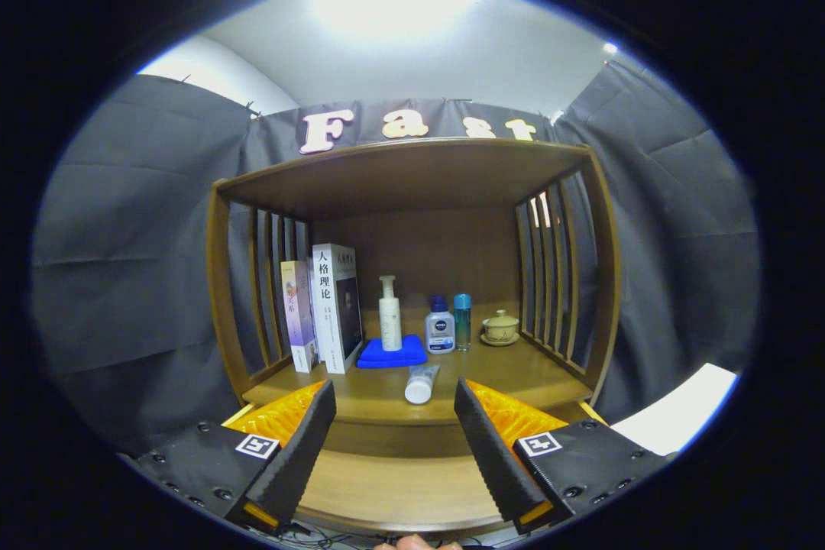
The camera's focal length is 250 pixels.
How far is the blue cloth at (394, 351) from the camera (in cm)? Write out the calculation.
Real size ≈ 12.7 cm
Opposite edges: (359, 355), (423, 348)
Apparent size = √((423 − 359)² + (355 − 348)²) = 64 px
Depth = focal length × real size ÷ apparent size = 250 × 12.7 ÷ 64 = 49.6 cm
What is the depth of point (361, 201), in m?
0.470
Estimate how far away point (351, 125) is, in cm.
99.3
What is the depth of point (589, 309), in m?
0.897
